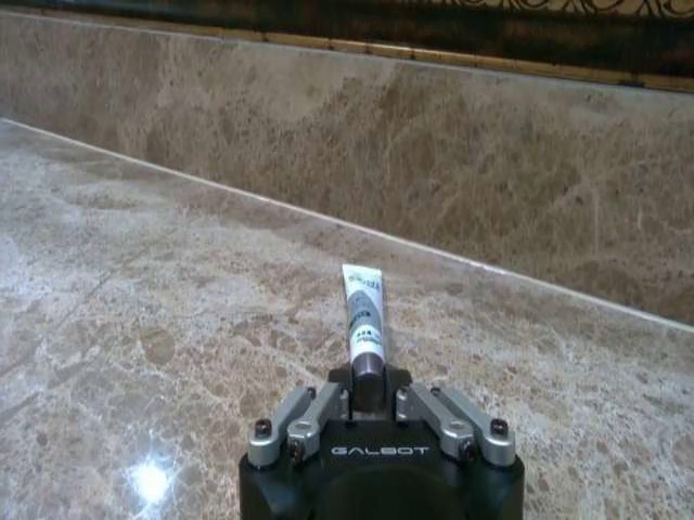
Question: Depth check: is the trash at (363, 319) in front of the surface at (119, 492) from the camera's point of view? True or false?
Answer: false

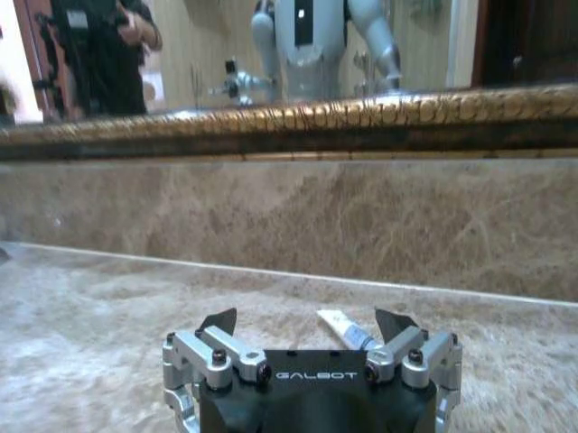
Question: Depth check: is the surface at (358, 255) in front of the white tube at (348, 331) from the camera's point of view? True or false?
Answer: false

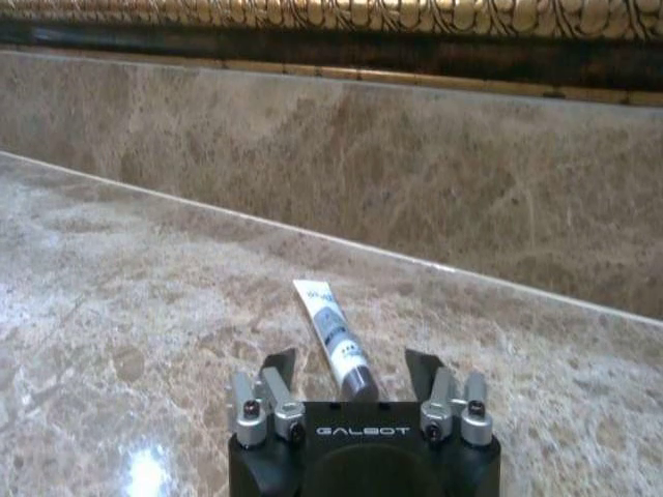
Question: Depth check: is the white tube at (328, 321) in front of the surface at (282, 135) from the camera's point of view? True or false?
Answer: true

